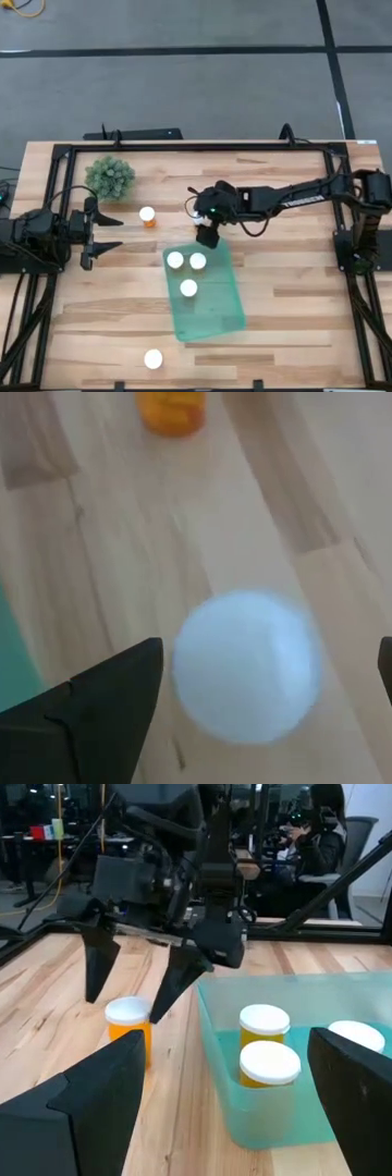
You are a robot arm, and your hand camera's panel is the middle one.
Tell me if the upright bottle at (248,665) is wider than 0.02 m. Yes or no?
yes
